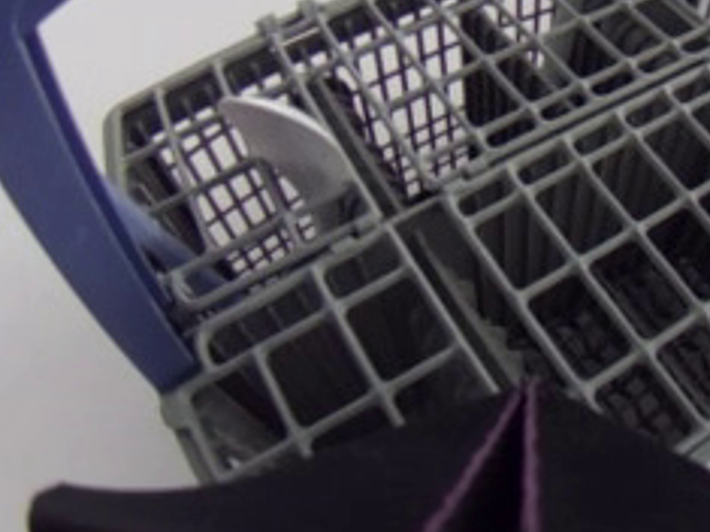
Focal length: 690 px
(1) Check whether the distance from the camera to the spot at (19, 146) is below 100 mm.
Solution: yes
(2) Check whether the distance from the camera to the spot at (623, 16) is below 94 mm.
Solution: no
(3) Check whether the distance from the camera to the spot at (300, 7) is below 270 mm.
Solution: yes
(4) Check whether the distance from the camera to the spot at (545, 152) is below 300 mm.
Solution: yes
